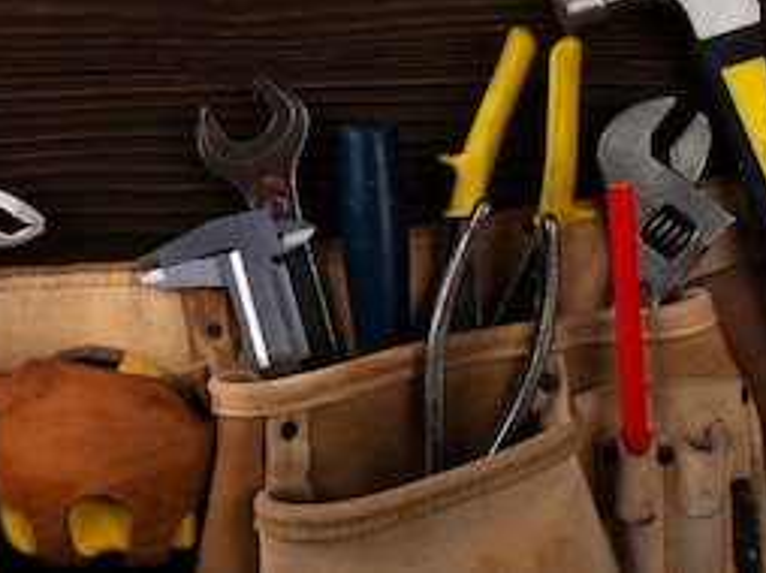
Find the depth of the open-end wrench at <275, 194>.
[1] 1.2m [2] 2.5m
=> 1
